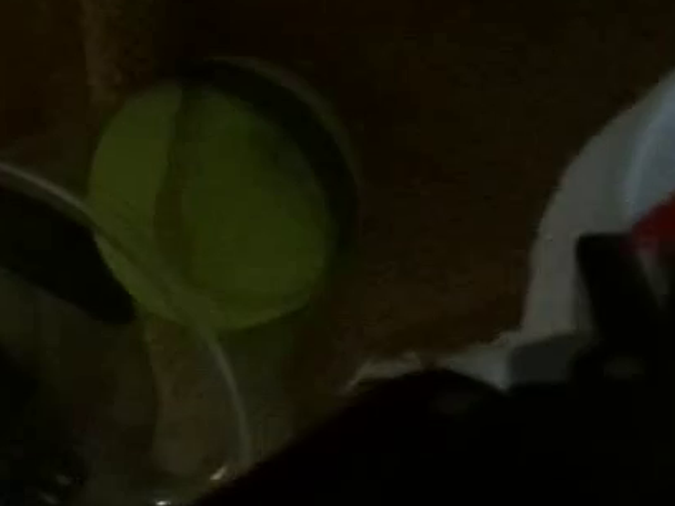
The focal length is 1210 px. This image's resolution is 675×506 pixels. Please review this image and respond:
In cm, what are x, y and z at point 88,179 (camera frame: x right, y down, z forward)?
(-5.5, -1.7, 27.4)

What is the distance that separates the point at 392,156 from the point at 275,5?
0.046 metres

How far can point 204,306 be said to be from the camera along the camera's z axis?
0.892 feet

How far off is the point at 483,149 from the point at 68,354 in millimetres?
165

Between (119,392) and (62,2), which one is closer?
(62,2)

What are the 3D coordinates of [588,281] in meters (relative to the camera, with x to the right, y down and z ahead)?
(0.032, 0.004, 0.152)

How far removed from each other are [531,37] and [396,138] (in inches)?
1.81

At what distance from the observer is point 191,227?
10.27 inches

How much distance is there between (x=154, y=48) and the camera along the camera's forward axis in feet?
0.959

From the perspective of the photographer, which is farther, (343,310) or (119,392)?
(119,392)

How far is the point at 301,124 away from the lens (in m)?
0.266

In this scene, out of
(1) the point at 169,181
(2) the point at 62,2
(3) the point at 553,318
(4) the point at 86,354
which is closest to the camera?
(3) the point at 553,318

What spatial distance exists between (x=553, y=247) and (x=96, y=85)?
6.21 inches

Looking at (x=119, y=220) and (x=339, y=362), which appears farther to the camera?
(x=339, y=362)

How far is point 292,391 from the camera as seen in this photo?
0.359 metres

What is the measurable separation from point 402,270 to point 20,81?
0.397ft

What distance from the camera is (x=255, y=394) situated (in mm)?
364

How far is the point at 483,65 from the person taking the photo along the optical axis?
0.270 m

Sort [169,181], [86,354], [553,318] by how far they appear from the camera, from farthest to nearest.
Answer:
1. [86,354]
2. [169,181]
3. [553,318]

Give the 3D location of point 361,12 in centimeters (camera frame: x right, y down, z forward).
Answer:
(0.6, -5.5, 27.5)

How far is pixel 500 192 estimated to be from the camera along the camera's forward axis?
0.289m

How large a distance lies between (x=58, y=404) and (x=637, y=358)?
0.312 meters

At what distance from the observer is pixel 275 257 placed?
0.882 ft
